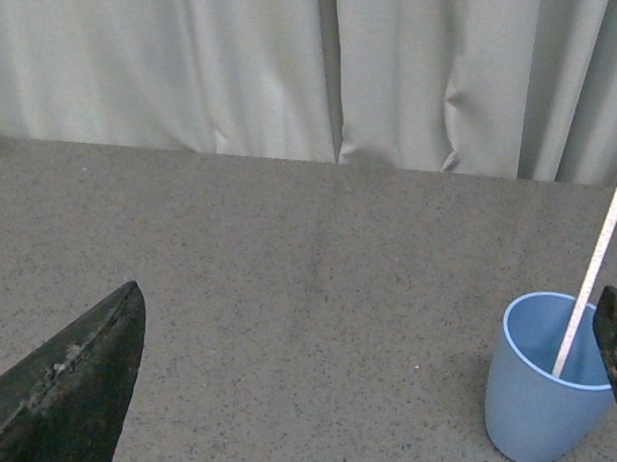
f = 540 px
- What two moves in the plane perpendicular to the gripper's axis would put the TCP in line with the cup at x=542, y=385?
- Right by 0.120 m, down by 0.178 m.
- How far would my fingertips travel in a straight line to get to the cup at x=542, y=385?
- 0.254 m.
